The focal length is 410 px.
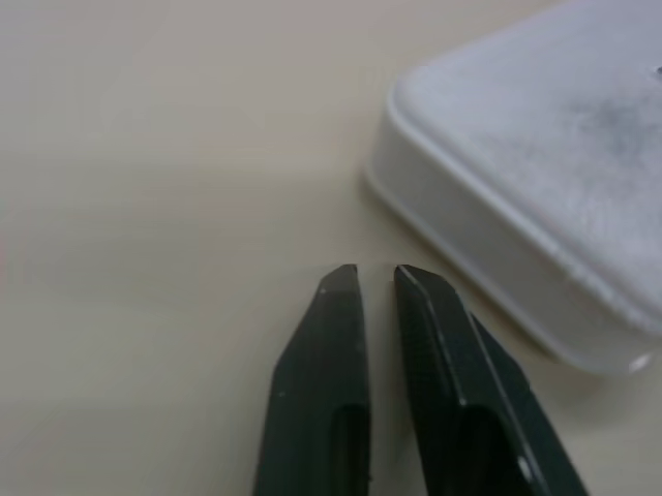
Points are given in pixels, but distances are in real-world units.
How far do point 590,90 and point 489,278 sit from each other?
0.183 feet

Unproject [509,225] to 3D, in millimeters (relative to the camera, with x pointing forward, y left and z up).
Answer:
(80, -35, 5)

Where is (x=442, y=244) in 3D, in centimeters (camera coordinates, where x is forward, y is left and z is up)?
(9.9, -2.7, 0.1)

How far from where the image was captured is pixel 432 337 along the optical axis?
0.219 feet

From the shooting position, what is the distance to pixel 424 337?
0.227 ft

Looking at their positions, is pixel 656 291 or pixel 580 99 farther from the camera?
pixel 580 99

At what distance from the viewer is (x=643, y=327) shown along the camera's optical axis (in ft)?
0.23

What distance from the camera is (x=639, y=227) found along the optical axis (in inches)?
2.99

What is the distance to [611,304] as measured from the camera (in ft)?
0.24

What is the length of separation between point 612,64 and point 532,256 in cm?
6.9

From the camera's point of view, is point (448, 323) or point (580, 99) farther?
point (580, 99)

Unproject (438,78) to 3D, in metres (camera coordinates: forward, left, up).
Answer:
(0.094, -0.025, 0.040)

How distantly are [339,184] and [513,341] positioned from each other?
59 mm

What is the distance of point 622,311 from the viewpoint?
0.07 m

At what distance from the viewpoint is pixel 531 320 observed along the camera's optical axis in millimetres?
90

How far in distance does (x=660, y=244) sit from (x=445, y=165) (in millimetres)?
41

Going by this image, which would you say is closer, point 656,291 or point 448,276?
point 656,291

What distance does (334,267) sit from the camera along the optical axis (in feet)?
0.33

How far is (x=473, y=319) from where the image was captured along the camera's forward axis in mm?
70

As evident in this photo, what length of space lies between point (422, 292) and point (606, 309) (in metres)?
0.03

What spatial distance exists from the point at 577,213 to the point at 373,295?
0.04 metres
